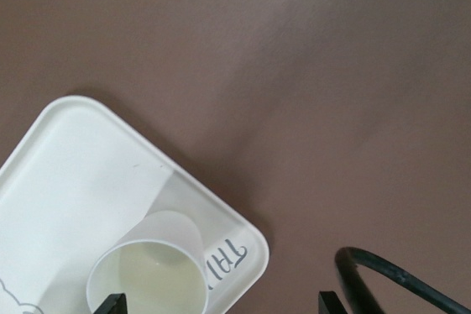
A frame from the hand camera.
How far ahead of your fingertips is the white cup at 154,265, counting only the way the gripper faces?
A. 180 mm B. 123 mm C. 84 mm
B
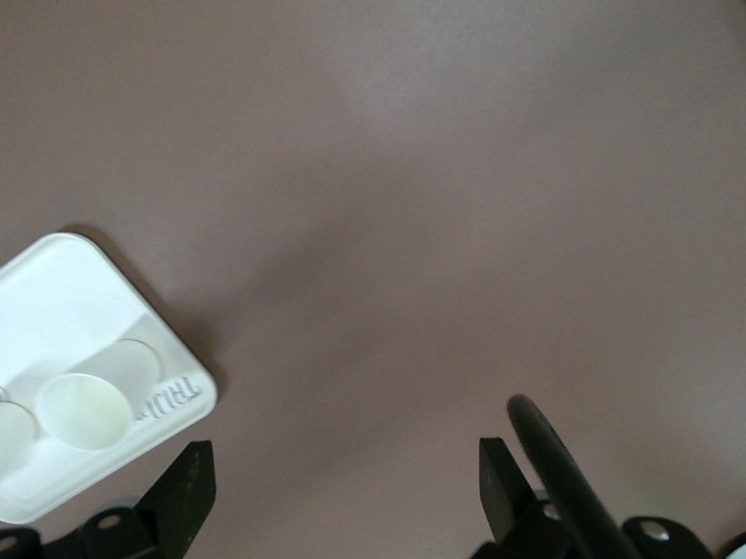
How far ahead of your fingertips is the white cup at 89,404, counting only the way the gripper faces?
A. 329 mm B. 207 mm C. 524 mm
B
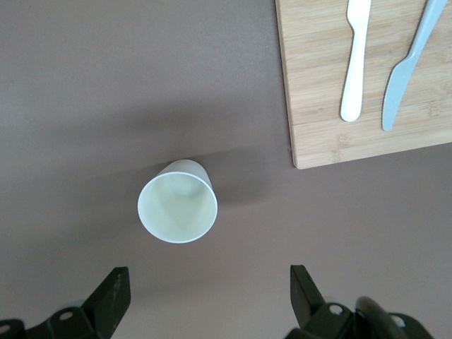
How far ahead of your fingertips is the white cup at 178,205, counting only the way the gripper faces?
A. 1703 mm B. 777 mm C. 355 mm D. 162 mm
D
